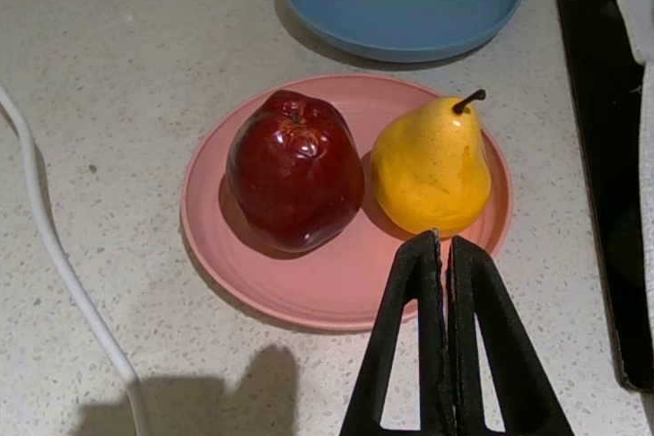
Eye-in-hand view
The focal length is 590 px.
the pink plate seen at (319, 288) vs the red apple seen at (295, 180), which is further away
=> the pink plate
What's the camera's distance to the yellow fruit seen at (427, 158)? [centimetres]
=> The camera is 30.7 centimetres from the yellow fruit seen at (427, 158).
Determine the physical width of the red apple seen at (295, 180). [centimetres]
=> Best guess: 7.5 centimetres.
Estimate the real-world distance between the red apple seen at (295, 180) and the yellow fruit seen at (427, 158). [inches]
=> My estimate is 2.8 inches.
